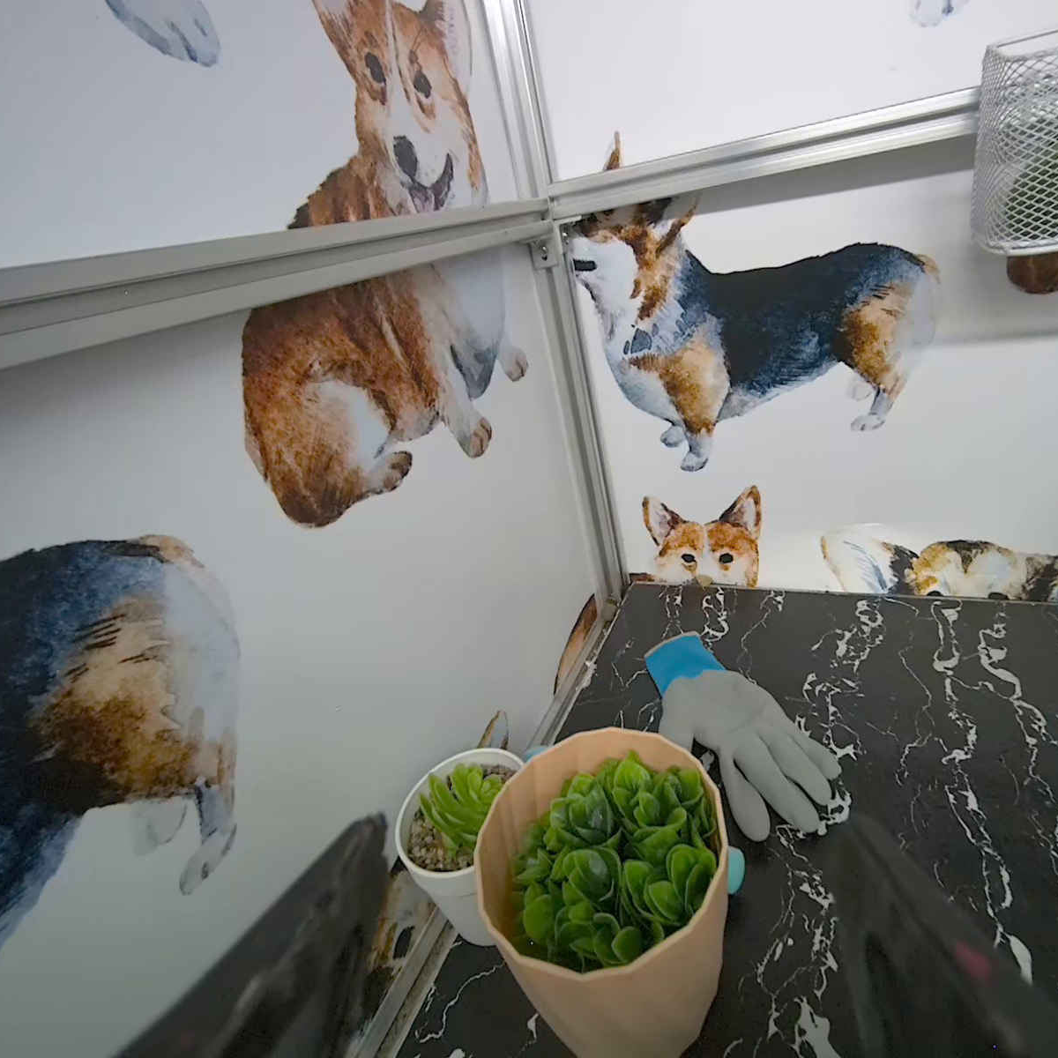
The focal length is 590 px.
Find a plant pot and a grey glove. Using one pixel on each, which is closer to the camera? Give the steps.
Plant pot: at (635, 1008), depth: about 27.5 cm
Grey glove: at (776, 765), depth: about 44.8 cm
Depths: 27.5 < 44.8
Closer: plant pot
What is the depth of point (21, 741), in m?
0.241
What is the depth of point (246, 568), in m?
0.330
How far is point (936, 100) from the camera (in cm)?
44.8
